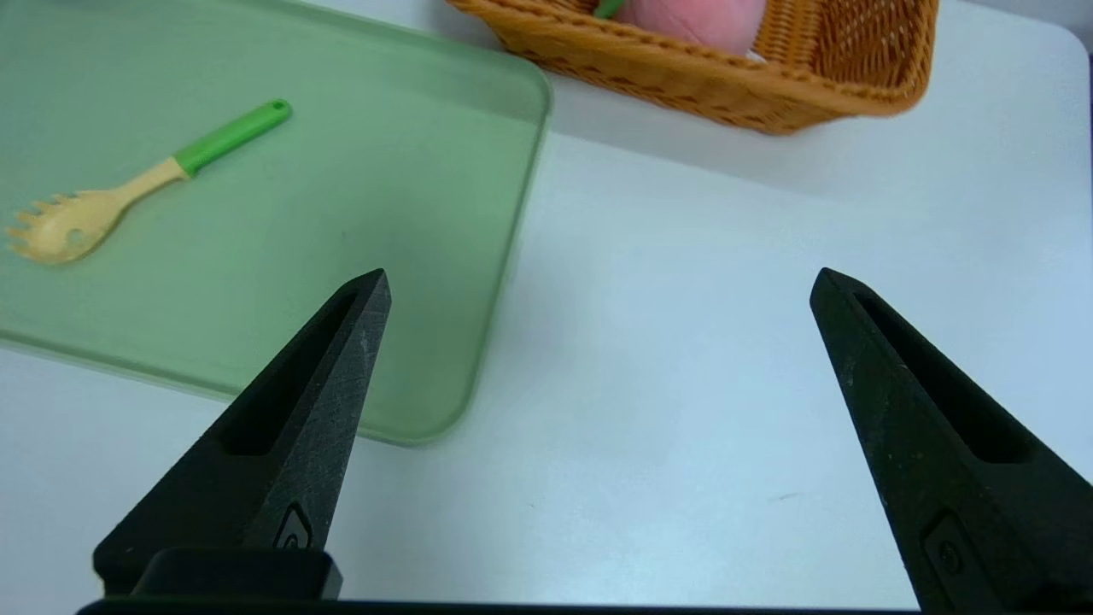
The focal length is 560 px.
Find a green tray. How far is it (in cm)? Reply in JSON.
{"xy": [381, 184], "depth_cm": 36.2}
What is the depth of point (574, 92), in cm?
39.3
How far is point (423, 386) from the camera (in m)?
0.332
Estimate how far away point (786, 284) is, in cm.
36.6
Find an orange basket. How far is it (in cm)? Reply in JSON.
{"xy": [844, 49], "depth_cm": 38.0}
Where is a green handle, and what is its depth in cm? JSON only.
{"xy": [225, 139], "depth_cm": 34.9}
